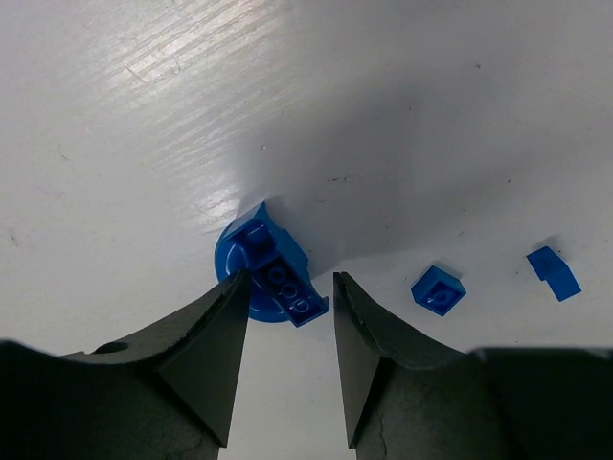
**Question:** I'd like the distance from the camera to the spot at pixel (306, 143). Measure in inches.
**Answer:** Approximately 5.5in

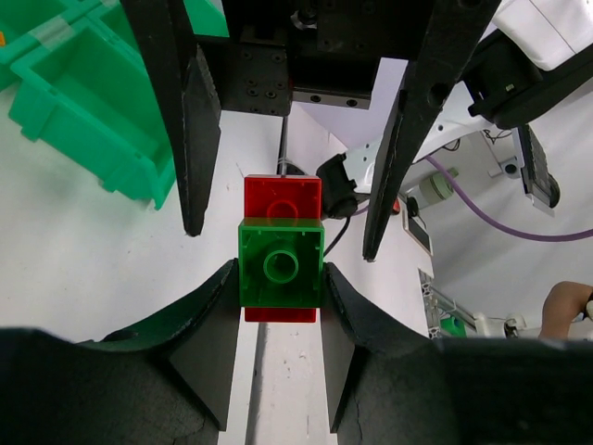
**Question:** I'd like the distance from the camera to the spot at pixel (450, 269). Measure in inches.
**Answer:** Approximately 60.2in

